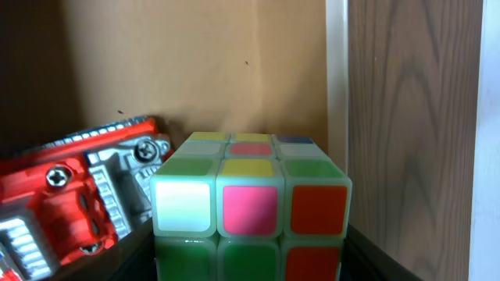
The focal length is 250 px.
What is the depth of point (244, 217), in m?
0.071
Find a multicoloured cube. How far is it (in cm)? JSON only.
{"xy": [248, 257], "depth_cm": 7.4}
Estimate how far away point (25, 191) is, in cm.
11.5
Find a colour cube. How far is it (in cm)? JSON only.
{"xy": [186, 254], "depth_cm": 7.3}
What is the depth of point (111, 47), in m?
0.171
